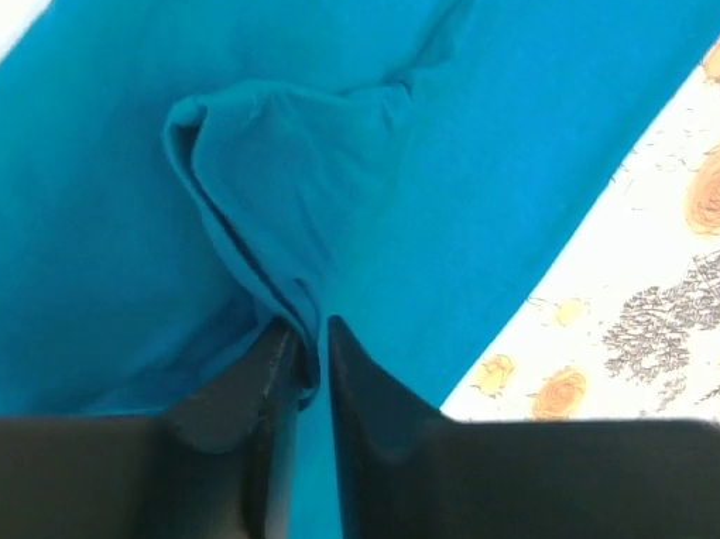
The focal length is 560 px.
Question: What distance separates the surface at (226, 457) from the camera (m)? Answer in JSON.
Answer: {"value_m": 0.061}

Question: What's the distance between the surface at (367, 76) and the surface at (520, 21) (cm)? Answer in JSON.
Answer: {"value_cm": 5.0}

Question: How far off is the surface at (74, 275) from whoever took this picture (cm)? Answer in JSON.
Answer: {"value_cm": 13.9}

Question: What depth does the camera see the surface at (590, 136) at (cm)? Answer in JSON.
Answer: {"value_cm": 18.7}

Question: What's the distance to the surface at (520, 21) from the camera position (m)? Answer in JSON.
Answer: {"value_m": 0.161}

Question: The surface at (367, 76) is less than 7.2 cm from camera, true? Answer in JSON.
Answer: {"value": false}

